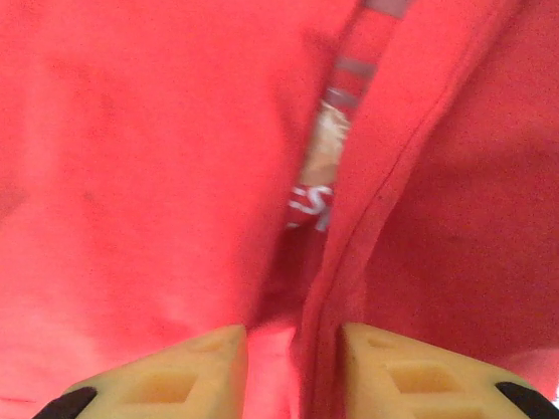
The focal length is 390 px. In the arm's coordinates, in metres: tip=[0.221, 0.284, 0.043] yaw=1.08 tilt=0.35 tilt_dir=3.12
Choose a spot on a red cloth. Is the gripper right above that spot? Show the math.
Red cloth: at (143, 89)
Spot straight below the gripper: (293, 342)
Offset right in the image ≈ -0.045 m
Offset up in the image ≈ 0.063 m
Image right, in the arm's axes = (cos(yaw), sin(yaw)) = (cos(1.08), sin(1.08)) = (0.471, 0.882)
Image up, in the arm's axes = (-sin(yaw), cos(yaw)) = (-0.882, 0.471)
Move = offset right × image right + offset up × image up = -0.045 × (0.471, 0.882) + 0.063 × (-0.882, 0.471) = (-0.077, -0.010) m
Goal = tip + move = (0.221, 0.284) + (-0.077, -0.010) = (0.144, 0.274) m
Length of the move = √((-0.077)² + (-0.010)²) = 0.078 m
Lined up (within 0.02 m)? 0.078 ≥ 0.02, so no
